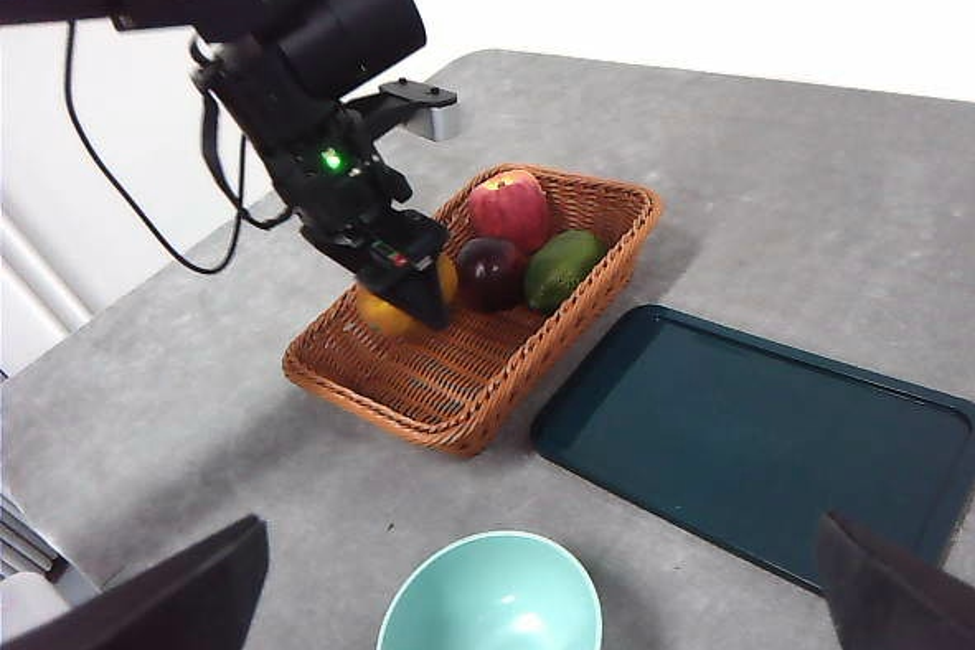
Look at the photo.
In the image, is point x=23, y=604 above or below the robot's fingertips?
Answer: Point x=23, y=604 appears below the robot's fingertips in the image.
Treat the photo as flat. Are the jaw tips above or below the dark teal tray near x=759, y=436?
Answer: In the photo, the jaw tips are below the dark teal tray near x=759, y=436.
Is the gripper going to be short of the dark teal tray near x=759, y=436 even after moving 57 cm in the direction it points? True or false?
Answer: false
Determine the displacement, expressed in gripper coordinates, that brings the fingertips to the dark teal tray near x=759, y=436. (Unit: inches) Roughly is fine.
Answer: It's 6 in right, 6 in down and 13 in forward.
